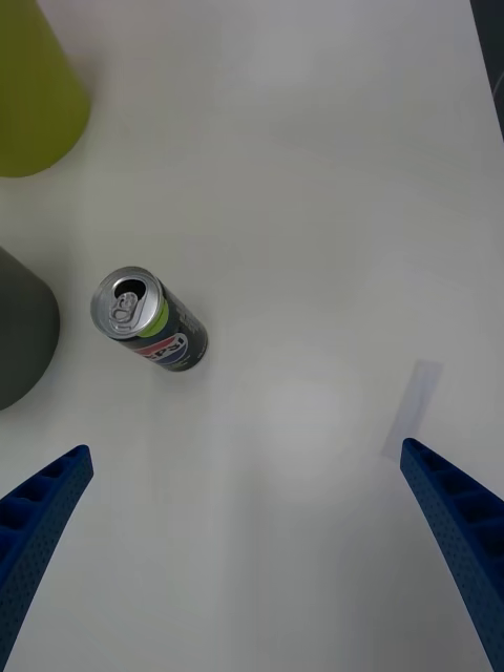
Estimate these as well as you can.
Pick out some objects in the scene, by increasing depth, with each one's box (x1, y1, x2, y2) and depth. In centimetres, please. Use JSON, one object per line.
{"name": "black pepsi can", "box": [91, 267, 208, 372], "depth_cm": 27.6}
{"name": "dark gray cup", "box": [0, 248, 60, 410], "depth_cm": 36.3}
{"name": "yellow-green cup", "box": [0, 0, 90, 176], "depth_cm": 42.4}

